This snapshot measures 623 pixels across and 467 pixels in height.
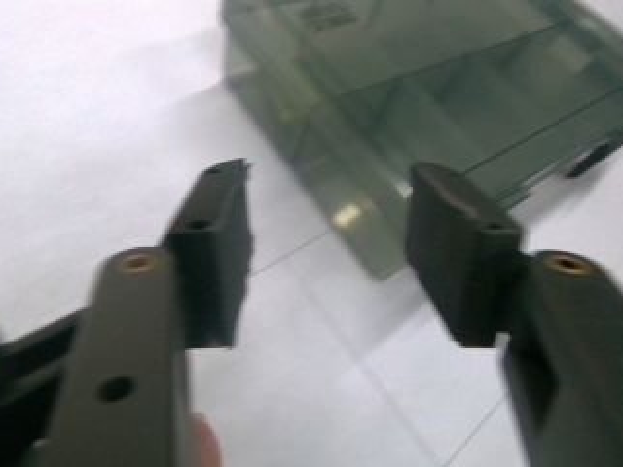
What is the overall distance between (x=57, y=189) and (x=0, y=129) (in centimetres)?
3.6

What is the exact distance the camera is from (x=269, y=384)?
0.467 ft

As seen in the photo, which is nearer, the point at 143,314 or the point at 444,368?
the point at 143,314

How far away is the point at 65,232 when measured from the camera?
0.148 m

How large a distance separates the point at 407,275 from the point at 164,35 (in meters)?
0.168

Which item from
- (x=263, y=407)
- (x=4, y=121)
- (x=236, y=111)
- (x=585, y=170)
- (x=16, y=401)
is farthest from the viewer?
(x=585, y=170)

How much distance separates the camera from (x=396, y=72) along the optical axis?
18.1 centimetres

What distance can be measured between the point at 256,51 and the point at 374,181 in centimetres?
7.3

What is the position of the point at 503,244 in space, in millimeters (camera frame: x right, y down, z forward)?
(36, 2, 81)

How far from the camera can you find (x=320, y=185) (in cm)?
17.3

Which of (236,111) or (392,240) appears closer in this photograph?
(392,240)

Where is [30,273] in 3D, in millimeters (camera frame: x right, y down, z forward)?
(-94, 13, 138)

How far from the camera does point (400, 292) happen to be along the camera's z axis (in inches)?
6.90

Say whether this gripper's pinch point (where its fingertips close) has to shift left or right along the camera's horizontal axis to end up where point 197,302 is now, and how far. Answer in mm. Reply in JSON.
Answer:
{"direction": "left", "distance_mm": 26}

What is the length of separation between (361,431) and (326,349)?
0.029 meters

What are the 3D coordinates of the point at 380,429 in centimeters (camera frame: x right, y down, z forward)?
(2.4, 6.7, 14.5)

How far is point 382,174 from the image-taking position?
0.140 metres

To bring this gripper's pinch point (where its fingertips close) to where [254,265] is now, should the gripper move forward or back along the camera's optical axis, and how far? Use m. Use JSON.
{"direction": "forward", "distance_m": 0.055}

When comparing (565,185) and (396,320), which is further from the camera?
(565,185)

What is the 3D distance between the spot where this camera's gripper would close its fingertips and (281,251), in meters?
0.064

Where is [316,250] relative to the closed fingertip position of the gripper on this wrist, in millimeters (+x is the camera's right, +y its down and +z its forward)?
(0, 11, 66)

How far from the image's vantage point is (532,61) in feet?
0.744

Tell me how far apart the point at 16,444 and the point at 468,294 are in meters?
0.081

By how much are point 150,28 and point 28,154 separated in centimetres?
9.5

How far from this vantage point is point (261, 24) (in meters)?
0.189

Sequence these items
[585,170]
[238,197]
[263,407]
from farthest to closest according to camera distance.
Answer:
[585,170] > [263,407] > [238,197]

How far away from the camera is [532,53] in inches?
8.88
